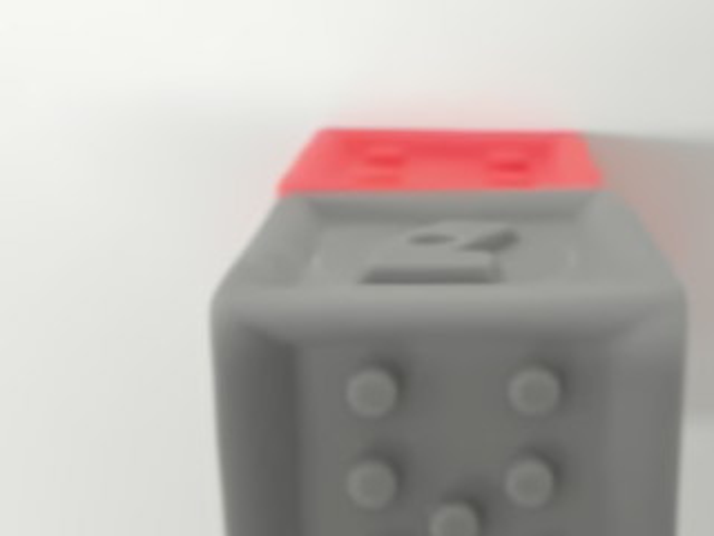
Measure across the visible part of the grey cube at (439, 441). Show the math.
Actual span ≈ 5.4 cm
Opposite edges: (219, 441), (677, 441)
Apparent span = 677 − 219 = 458 px
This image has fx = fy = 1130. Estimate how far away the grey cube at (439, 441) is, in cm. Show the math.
Depth = focal length × actual span ÷ apparent span = 1130 × 5.4 ÷ 458 = 13.3 cm
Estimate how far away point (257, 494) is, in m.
0.13
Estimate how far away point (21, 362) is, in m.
0.24
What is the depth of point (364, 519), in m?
0.14
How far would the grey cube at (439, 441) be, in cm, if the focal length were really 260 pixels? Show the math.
Depth = focal length × actual span ÷ apparent span = 260 × 5.4 ÷ 458 = 3.1 cm
